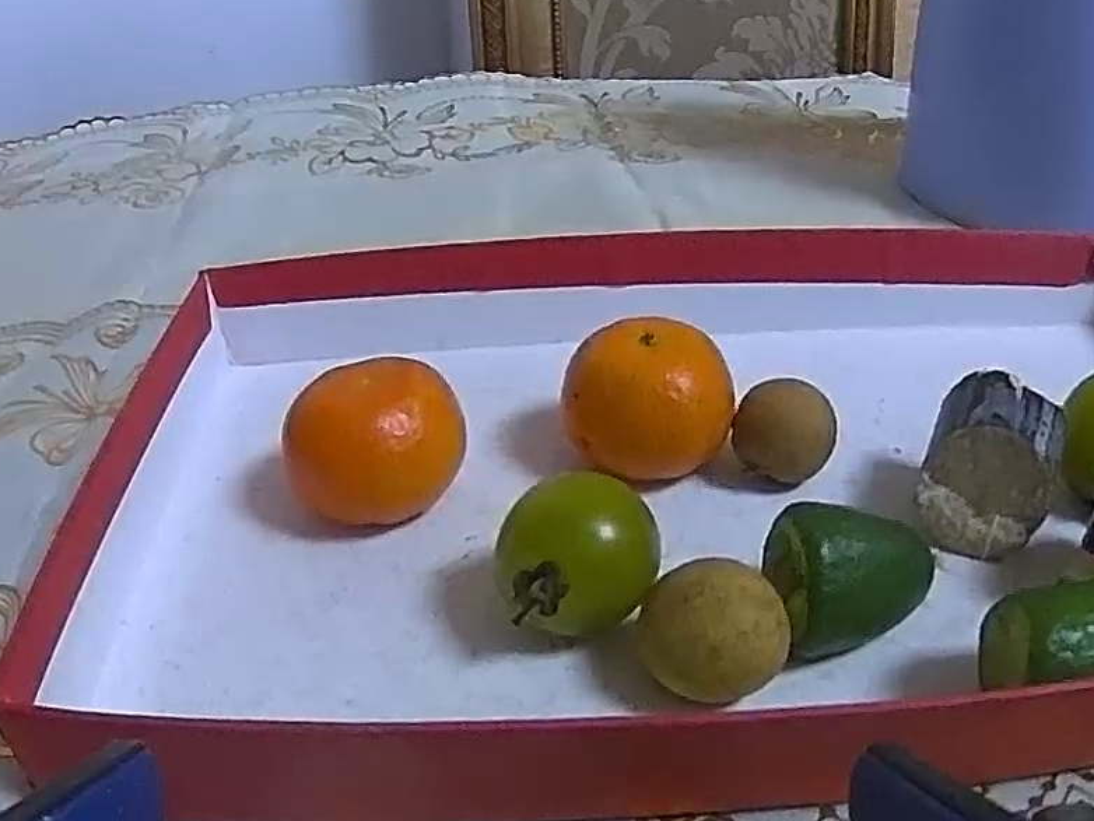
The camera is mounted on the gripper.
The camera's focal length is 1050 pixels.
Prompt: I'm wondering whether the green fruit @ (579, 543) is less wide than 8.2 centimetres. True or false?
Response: True

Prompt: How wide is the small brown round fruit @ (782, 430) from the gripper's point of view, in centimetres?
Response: It's about 2.6 centimetres across.

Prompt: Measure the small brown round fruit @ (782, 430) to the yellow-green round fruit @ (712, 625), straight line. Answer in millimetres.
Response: I'd say 77 millimetres.

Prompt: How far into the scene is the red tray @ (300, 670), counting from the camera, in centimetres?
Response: 21.7 centimetres, roughly.

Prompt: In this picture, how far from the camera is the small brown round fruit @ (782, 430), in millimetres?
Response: The small brown round fruit @ (782, 430) sits about 249 millimetres away.

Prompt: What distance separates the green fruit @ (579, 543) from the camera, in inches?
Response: 8.0 inches or so.

